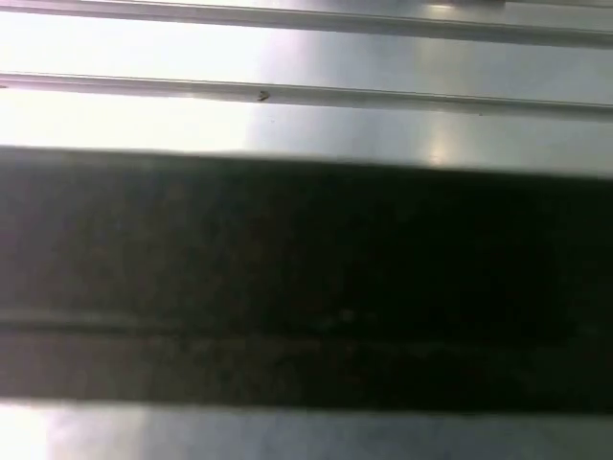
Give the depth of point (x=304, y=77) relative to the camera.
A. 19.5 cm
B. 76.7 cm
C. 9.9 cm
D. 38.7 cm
A. 19.5 cm
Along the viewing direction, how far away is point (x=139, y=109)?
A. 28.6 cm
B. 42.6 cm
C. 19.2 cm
C. 19.2 cm
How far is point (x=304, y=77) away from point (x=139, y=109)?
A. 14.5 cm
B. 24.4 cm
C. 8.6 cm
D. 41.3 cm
C. 8.6 cm
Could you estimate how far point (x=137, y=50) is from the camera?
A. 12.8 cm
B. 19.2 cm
B. 19.2 cm
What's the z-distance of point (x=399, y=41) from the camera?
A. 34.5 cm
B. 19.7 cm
B. 19.7 cm
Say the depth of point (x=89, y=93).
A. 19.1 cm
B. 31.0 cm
A. 19.1 cm
